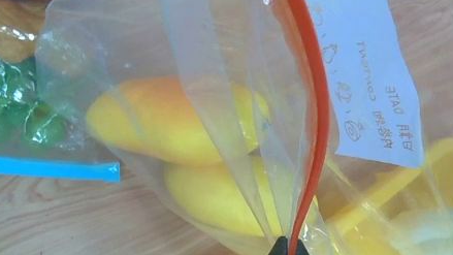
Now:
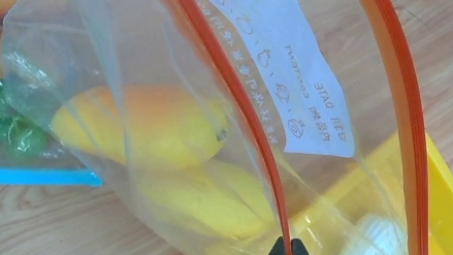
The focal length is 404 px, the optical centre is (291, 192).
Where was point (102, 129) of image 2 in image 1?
[125, 124]
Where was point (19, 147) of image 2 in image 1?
[34, 137]
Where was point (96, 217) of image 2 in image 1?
[111, 214]
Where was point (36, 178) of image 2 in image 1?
[50, 170]
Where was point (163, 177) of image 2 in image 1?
[187, 179]
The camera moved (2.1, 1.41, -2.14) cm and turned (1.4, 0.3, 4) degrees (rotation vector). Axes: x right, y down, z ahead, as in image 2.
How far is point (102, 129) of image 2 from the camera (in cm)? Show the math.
Match in image 1: (125, 124)
Lens distortion: small
Corrected for the turn = (125, 124) rotated by (-1.4, -0.3, -4) degrees = (119, 146)
Shift in x = 119 - 102 = 17 px
Pixels from centre = 119 - 291 = -172 px
Depth = (focal length · move right - pixels from centre · move ahead) / shift = (404 · 2.1 - (-172) · (-2.14)) / 17 = (848.4 - 368.08) / 17 = 480.32 / 17 = 28.3 cm
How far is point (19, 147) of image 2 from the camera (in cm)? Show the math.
Match in image 1: (34, 137)
Lens distortion: too large to triangulate
Depth by eye ≈ 28.4 cm
